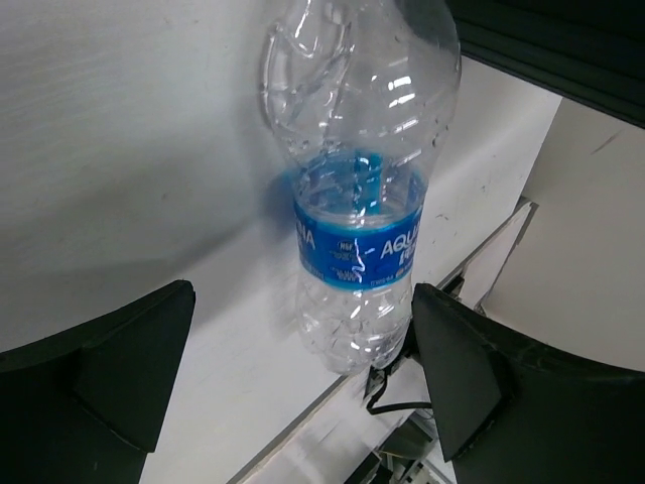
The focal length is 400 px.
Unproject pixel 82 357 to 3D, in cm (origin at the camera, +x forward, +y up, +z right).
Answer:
(8.2, -2.3, -4.9)

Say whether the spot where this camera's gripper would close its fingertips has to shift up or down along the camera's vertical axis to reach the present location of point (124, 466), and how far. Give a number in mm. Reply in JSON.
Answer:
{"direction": "down", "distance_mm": 40}

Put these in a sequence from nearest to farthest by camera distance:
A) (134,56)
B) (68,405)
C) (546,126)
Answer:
(68,405) < (134,56) < (546,126)

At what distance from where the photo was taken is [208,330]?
0.203m

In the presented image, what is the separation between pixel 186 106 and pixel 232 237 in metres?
0.065

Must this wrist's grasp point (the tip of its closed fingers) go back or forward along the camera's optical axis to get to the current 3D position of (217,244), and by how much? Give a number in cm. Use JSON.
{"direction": "forward", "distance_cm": 2.5}

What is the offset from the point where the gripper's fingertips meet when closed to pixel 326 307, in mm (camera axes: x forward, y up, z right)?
(51, -14, 11)

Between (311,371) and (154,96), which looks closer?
(154,96)

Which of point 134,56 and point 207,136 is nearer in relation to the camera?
point 134,56

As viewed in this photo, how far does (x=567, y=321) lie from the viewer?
2.342 feet

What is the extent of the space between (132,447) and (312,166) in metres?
0.118

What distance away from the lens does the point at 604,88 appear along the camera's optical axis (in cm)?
12.8

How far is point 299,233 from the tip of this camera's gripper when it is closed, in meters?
0.035

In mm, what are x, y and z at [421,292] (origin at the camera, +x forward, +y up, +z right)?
(138, -16, 37)

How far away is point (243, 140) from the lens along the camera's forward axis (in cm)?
15.4

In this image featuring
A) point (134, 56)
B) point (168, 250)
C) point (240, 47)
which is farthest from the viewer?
point (168, 250)

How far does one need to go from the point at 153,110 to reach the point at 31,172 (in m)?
0.038

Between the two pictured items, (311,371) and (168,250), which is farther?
(311,371)

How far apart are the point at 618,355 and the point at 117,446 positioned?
0.828m

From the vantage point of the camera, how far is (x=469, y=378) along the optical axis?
93mm

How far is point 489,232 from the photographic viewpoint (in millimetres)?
539

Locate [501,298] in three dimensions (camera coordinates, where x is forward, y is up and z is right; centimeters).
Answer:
(80.0, -10.8, 37.9)

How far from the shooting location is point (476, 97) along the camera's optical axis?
286 millimetres

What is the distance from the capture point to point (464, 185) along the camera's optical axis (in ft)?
1.197

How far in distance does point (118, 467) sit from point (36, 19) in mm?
109

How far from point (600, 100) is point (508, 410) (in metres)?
0.118

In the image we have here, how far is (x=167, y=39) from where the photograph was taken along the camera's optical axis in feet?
0.375
